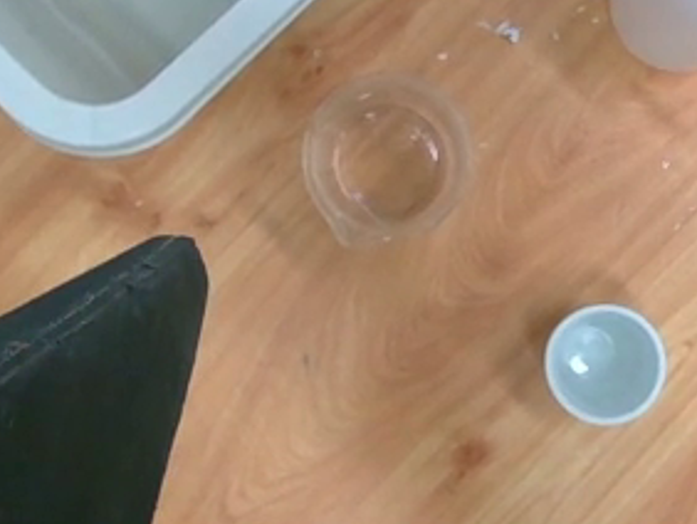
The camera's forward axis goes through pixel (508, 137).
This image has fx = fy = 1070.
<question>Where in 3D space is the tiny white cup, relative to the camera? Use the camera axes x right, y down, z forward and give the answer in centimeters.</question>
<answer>[3.9, 8.7, 41.3]</answer>
